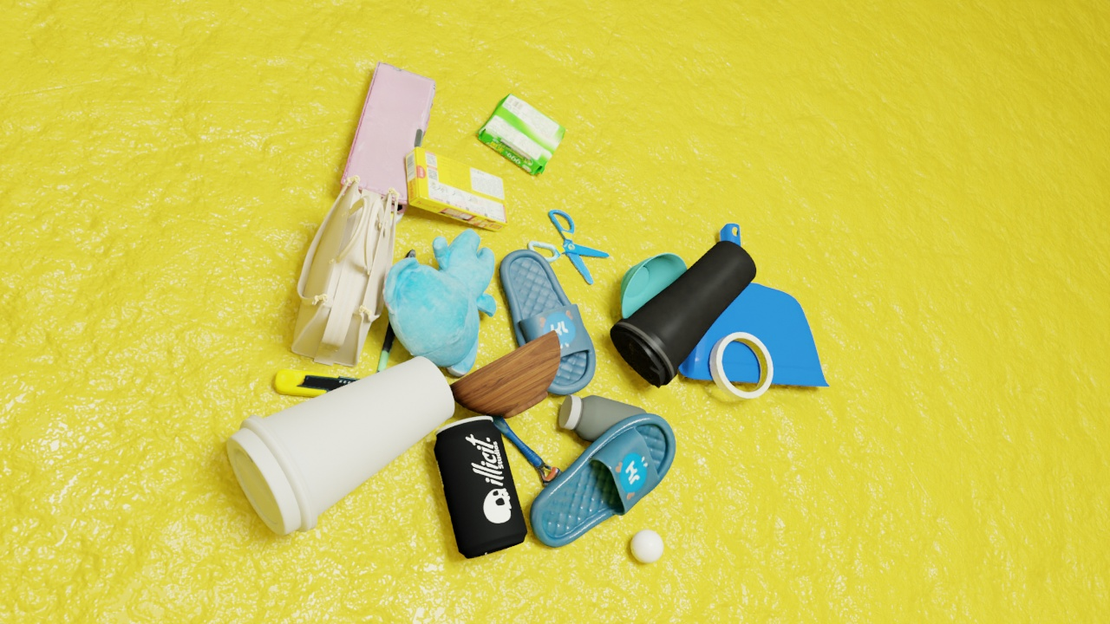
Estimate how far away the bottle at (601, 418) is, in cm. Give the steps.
Edges: (567, 396), (636, 415)
True size across the view ~ 9.2 cm
Apparent size = sqrt((636 - 567)**2 + (415 - 396)**2) = 72 px
Focal length ~ 800 px
Distance from the camera = focal length * true size / apparent size = 800 * 9.2 / 72 = 102.2 cm
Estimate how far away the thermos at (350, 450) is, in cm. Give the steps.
Edges: (248, 501), (427, 359)
True size across the view ~ 24.6 cm
Apparent size = sqrt((427 - 248)**2 + (501 - 359)**2) = 228 px
Distance from the camera = focal length * true size / apparent size = 800 * 24.6 / 228 = 86.3 cm
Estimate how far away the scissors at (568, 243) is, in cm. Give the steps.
Edges: (529, 244), (593, 282)
True size across the view ~ 10.7 cm
Apparent size = sqrt((593 - 529)**2 + (282 - 244)**2) = 74 px
Distance from the camera = focal length * true size / apparent size = 800 * 10.7 / 74 = 115.7 cm
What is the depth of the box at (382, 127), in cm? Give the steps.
Edges: (410, 71), (374, 192)
True size across the view ~ 16.8 cm
Apparent size = sqrt((410 - 374)**2 + (192 - 71)**2) = 126 px
Distance from the camera = focal length * true size / apparent size = 800 * 16.8 / 126 = 106.7 cm
